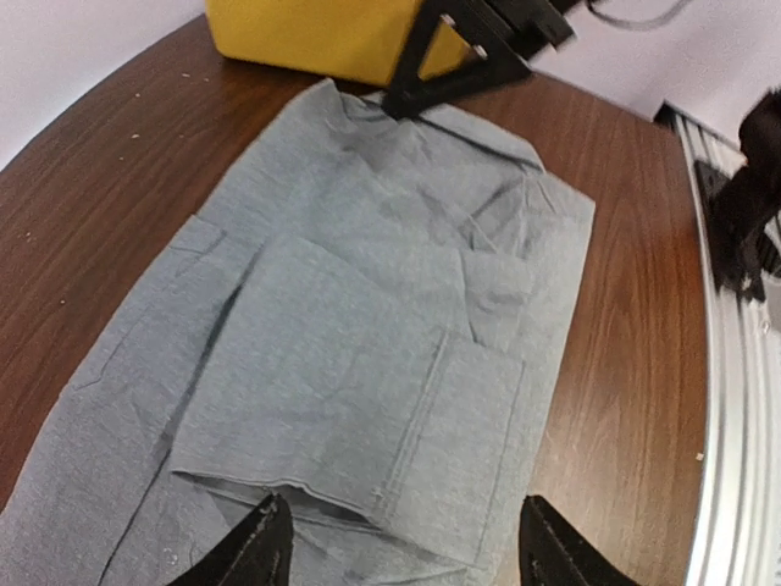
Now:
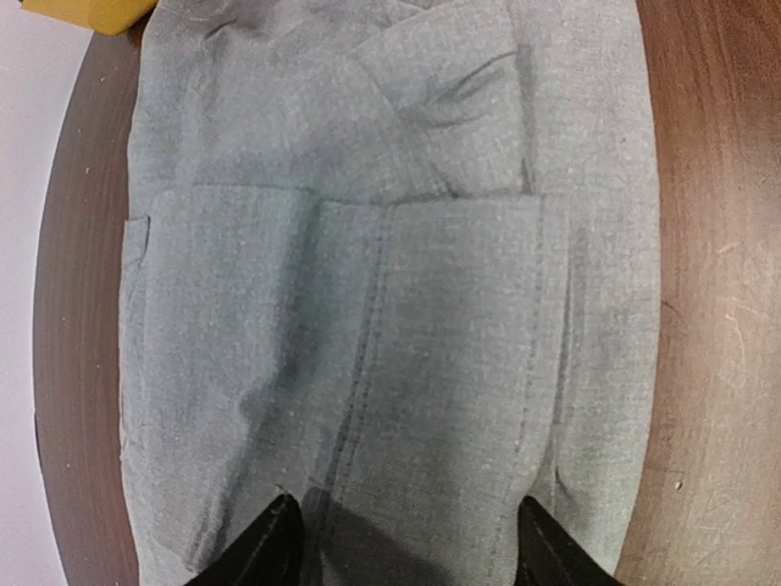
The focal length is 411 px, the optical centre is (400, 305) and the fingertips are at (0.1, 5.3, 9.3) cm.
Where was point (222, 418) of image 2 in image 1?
[298, 401]
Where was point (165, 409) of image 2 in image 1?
[239, 375]
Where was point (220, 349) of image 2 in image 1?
[314, 357]
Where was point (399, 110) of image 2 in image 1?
[468, 291]
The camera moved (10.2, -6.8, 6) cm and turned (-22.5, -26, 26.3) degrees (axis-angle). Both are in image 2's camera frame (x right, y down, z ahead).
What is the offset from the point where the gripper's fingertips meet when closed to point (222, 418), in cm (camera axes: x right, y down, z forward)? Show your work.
In image 1: (298, 401)
Lens distortion: large, but it has little effect on this depth
Without the rotation = (298, 401) rotated by (22.5, 26, -26.3) degrees = (499, 232)
Shift in x = 499 − 222 = 277 px
Pixels from centre = 499 − 400 = 99 px
Depth = (focal length × move right − pixels from centre × move ahead) / shift = (411 × 10.2 − 99 × 6) / 277 = (4192.2 − 594) / 277 = 3598.2 / 277 = 13.0 cm
Right of the camera ≈ -6.2 cm
Down from the camera ≈ 3.9 cm
Offset = (right, down, depth) − fingertips = (-6.2, 3.9, 13.0) − (0.1, 5.3, 9.3) = (-6.3, -1.4, 3.7) cm
Between the fingers? no
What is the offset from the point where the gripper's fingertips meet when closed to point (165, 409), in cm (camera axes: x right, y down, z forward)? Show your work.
In image 1: (239, 375)
Lens distortion: too large to triangulate
Estimated depth ≈ 13.6 cm
Right of the camera ≈ -9.0 cm
Down from the camera ≈ 4.0 cm
Offset = (right, down, depth) − fingertips = (-9.0, 4.0, 13.6) − (0.1, 5.3, 9.3) = (-9.1, -1.3, 4.3) cm
Between the fingers? no
